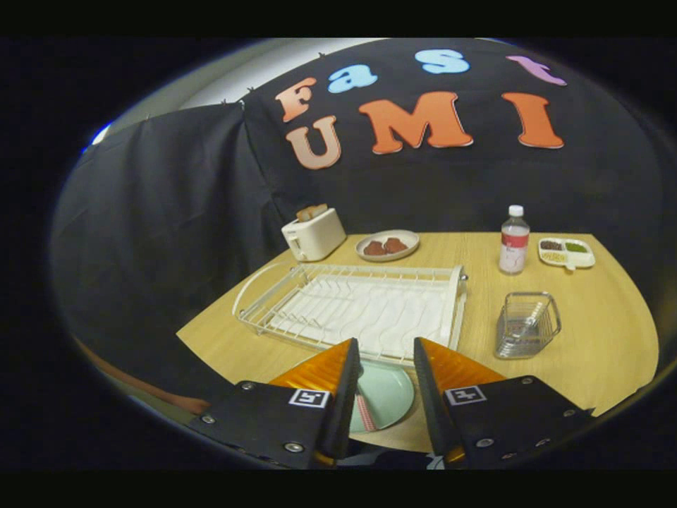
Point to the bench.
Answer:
(596,331)

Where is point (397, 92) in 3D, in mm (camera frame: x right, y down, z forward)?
(165, -538, 511)

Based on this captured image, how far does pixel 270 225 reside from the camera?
1069 millimetres

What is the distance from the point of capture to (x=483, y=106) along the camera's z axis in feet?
1.280

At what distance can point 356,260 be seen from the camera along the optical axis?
637 millimetres

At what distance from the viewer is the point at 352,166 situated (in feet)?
2.444

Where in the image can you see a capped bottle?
[515, 240]

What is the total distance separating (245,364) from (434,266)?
0.508m

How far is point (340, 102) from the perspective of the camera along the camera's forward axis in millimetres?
626

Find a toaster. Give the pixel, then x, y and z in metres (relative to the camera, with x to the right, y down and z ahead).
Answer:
(312, 233), at (-0.083, -0.065, 0.664)

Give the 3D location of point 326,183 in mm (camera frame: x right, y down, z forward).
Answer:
(-55, -298, 841)

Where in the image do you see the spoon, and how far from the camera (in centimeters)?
(365, 412), 21.2 centimeters

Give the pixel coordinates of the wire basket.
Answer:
[527, 324]

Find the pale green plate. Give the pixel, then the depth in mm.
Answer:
[387,396], 225 mm

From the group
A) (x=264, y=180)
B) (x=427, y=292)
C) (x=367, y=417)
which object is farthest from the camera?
(x=264, y=180)

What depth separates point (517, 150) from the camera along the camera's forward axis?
395 mm

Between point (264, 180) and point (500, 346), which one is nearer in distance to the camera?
point (500, 346)

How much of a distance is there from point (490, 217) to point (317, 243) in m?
0.588

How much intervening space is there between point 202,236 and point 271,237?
39.2 cm

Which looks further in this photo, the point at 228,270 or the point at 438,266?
the point at 228,270

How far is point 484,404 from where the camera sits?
0.159 feet

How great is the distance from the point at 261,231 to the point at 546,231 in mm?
1266

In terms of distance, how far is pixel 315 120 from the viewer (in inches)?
28.12
